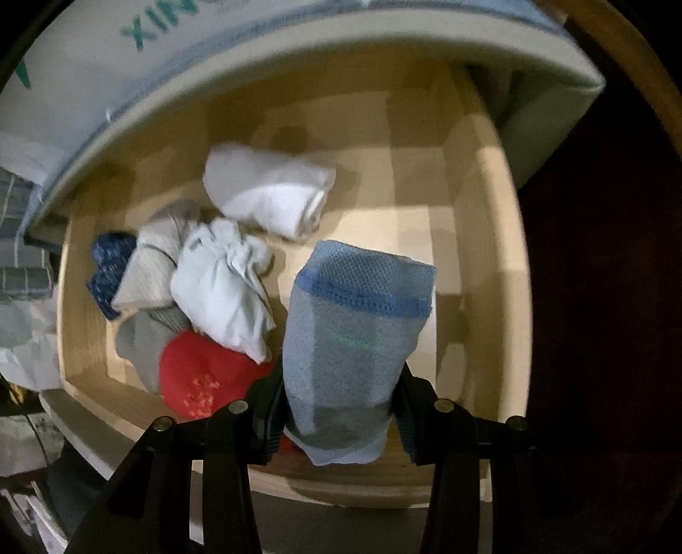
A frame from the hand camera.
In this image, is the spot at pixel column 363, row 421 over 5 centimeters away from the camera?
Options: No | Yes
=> Yes
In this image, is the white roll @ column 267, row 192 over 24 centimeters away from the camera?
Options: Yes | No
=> No
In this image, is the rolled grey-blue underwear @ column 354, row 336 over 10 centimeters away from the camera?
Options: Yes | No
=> No
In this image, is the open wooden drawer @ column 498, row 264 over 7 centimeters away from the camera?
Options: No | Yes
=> Yes
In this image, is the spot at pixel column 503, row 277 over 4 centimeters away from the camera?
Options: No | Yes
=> Yes
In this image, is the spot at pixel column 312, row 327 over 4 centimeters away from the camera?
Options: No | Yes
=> Yes
